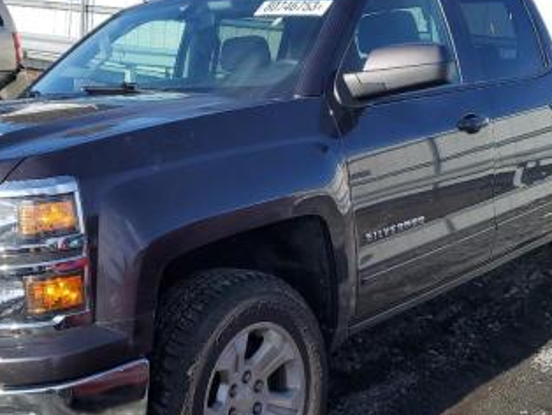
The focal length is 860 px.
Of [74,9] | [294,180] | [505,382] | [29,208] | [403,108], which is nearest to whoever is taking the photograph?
[29,208]

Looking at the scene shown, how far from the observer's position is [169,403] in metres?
2.55

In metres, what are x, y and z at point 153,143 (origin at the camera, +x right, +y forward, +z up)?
(-0.38, 2.63, 0.20)

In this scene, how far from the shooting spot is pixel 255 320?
282cm

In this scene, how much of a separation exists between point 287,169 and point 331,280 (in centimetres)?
50

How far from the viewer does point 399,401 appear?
3.96 meters

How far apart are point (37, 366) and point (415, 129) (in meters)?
1.94

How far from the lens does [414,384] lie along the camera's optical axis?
13.6ft

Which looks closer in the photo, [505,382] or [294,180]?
[294,180]

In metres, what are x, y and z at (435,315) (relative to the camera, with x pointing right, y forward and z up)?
(0.92, 5.10, -0.63)

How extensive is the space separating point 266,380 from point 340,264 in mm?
525

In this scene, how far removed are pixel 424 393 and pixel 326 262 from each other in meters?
1.21

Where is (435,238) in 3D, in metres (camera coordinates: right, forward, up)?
(0.67, 3.72, -0.13)

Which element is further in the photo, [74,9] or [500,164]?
[74,9]

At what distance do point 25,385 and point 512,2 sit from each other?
362 cm

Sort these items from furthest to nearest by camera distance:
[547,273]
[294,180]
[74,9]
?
1. [74,9]
2. [547,273]
3. [294,180]

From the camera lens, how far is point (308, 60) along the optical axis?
3.34 meters

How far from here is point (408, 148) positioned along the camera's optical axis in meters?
3.52

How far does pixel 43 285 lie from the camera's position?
7.53ft

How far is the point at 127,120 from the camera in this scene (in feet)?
9.24

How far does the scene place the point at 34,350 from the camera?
228cm

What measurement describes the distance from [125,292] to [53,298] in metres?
0.21

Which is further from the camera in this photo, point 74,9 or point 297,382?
point 74,9
